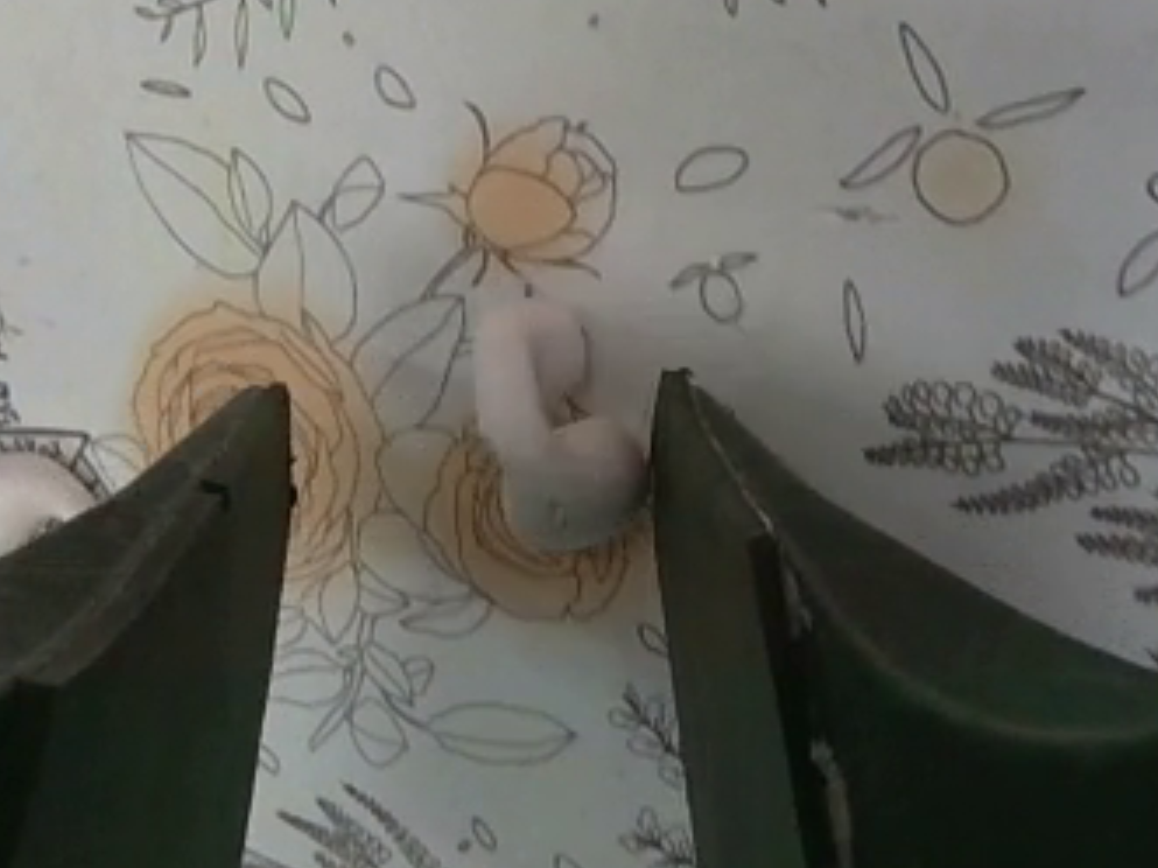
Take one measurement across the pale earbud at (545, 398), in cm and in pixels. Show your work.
Actual size ≈ 2.9 cm
Opposite edges: (515, 306), (595, 545)
Apparent size = √((595 − 515)² + (545 − 306)²) = 252 px
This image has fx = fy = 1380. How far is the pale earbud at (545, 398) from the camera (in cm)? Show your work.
Depth = focal length × actual size ÷ apparent size = 1380 × 2.9 ÷ 252 = 15.9 cm
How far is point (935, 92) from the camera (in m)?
0.136
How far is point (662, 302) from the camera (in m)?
0.153
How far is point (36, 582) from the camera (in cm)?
9.0
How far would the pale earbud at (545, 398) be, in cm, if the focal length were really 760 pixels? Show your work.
Depth = focal length × actual size ÷ apparent size = 760 × 2.9 ÷ 252 = 8.7 cm
